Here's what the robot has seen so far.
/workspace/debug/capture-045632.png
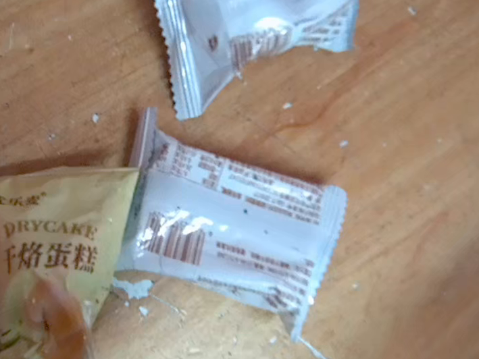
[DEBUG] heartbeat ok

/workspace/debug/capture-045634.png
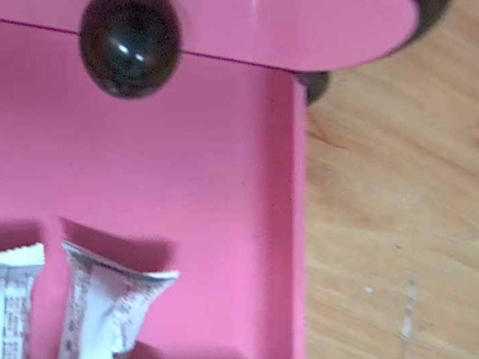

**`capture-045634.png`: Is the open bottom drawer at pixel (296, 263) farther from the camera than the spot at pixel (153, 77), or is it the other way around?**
the open bottom drawer at pixel (296, 263)

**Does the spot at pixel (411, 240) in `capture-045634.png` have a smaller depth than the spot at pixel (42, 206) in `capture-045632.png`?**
no

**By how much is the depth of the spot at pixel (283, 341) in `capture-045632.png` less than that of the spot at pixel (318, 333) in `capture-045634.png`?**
76 millimetres

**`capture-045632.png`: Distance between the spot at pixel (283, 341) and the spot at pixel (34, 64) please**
133 millimetres

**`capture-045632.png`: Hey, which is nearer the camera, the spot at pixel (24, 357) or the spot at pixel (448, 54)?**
the spot at pixel (24, 357)

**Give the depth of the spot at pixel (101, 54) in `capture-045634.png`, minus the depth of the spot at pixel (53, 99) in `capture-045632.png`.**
-25 millimetres

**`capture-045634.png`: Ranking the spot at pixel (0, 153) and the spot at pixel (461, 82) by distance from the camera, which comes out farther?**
the spot at pixel (461, 82)

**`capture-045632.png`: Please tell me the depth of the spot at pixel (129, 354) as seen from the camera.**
153 millimetres

